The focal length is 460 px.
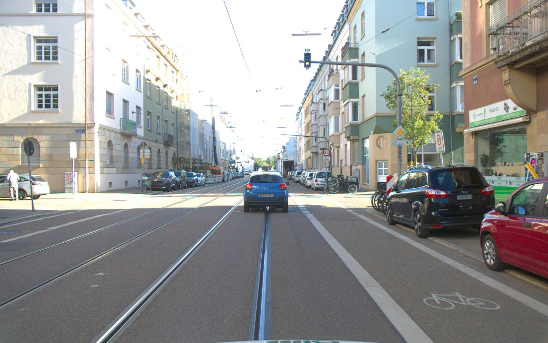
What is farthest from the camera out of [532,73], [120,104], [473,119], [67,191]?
[120,104]

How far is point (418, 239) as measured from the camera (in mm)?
10947

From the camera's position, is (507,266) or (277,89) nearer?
(507,266)

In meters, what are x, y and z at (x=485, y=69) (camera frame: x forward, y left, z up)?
(16.34, -7.33, 3.36)

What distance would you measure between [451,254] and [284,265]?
3511 millimetres

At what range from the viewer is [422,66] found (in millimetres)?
33039

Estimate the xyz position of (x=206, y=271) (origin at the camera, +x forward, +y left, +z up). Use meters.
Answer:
(7.19, 1.12, -1.53)

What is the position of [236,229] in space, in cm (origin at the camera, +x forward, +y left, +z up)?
(1228, 112, -155)

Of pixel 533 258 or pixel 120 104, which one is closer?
pixel 533 258

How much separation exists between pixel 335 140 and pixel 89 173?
26539 mm

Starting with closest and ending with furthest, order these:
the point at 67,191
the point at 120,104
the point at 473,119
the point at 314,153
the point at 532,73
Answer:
the point at 532,73
the point at 473,119
the point at 67,191
the point at 120,104
the point at 314,153

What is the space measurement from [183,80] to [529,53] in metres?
53.9

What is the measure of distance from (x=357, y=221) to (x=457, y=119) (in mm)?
21172

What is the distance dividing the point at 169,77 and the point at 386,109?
3288 cm

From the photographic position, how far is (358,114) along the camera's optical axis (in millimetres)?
39444

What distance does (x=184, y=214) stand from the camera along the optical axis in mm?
17119

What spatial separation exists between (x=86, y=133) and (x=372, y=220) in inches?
969

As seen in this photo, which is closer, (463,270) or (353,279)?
(353,279)

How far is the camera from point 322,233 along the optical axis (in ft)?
37.9

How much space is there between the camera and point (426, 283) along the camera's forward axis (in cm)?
649

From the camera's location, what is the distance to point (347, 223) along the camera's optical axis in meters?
14.2

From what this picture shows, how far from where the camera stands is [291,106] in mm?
53774

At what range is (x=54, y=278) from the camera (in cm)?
691
